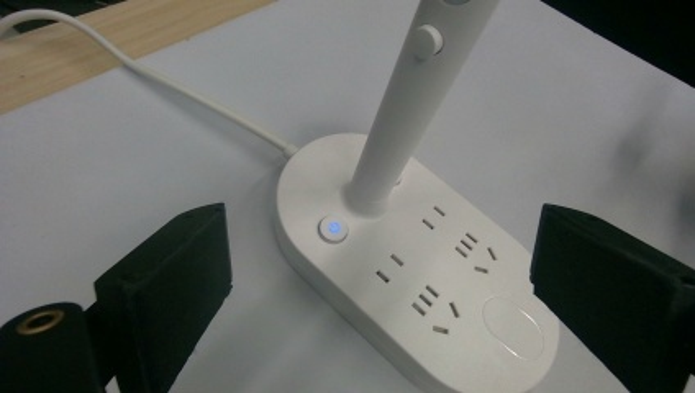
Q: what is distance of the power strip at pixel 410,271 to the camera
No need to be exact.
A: 19 cm
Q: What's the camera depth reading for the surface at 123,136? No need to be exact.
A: 23 cm
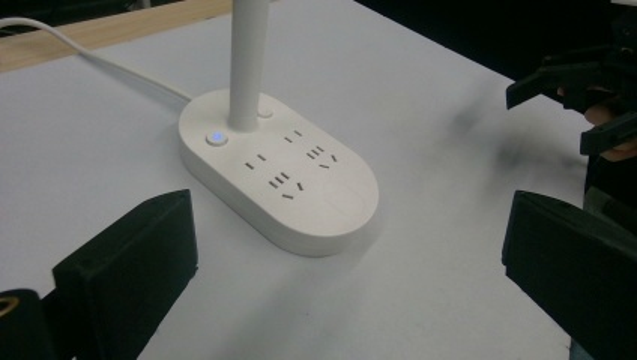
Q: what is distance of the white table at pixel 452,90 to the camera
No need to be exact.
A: 45 cm
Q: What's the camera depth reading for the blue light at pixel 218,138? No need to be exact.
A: 25 cm
